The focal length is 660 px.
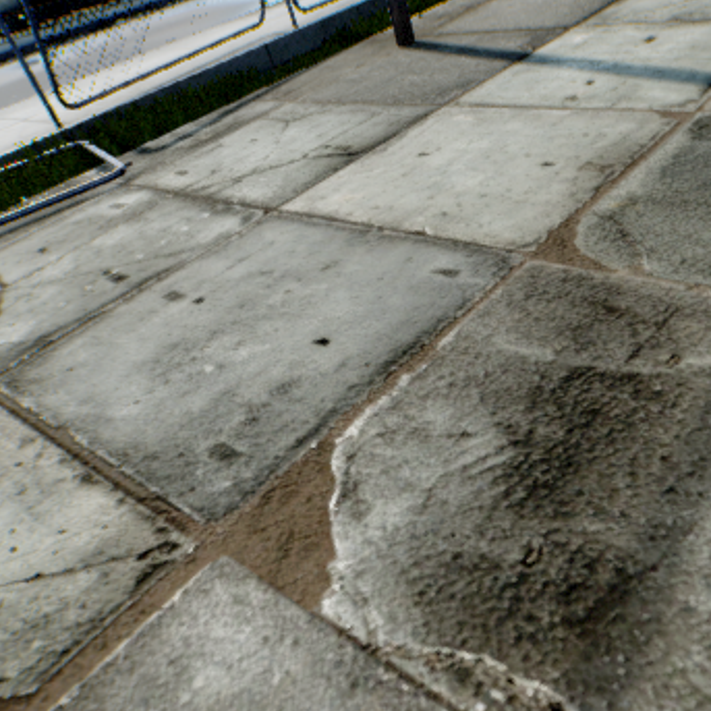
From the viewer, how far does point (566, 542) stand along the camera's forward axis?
182 centimetres

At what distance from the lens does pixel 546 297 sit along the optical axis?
2.88 metres

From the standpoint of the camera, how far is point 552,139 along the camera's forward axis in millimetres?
4338

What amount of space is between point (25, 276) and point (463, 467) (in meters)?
3.78

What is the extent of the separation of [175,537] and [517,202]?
2542 mm

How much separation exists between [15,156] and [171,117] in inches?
65.6

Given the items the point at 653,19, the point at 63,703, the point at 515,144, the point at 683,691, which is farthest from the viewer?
the point at 653,19

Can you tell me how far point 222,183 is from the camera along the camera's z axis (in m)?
5.41

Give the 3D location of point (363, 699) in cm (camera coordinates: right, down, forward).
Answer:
(3, 89, 165)

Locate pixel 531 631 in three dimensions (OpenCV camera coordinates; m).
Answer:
(0.46, 0.73, 1.64)

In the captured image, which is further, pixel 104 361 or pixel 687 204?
pixel 104 361

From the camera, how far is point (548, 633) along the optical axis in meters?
1.62

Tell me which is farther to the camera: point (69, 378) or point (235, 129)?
point (235, 129)

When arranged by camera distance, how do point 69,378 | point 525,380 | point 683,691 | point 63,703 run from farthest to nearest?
point 69,378 > point 525,380 > point 63,703 > point 683,691

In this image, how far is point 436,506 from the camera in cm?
209

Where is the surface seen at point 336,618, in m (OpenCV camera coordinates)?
(-0.05, 0.76, 1.88)

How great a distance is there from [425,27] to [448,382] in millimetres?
6911

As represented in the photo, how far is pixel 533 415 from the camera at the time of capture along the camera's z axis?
2.29 meters

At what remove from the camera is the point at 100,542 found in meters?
2.47

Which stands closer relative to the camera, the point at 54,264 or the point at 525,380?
the point at 525,380

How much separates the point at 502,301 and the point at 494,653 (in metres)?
1.70

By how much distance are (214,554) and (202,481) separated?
0.39 metres

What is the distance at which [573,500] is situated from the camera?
1.94 m
